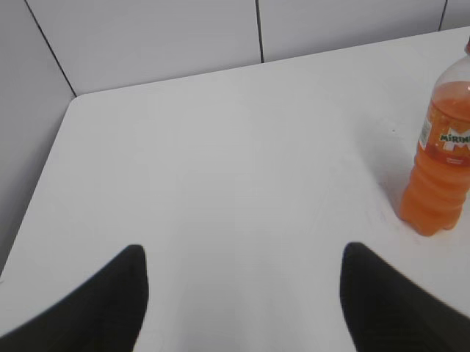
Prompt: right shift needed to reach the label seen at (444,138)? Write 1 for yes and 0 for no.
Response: 1

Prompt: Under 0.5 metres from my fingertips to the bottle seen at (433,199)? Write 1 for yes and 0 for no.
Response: 1

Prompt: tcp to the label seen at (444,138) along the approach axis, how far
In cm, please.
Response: roughly 20.9 centimetres

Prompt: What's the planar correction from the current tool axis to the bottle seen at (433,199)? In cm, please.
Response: right by 19.3 centimetres, down by 8.7 centimetres

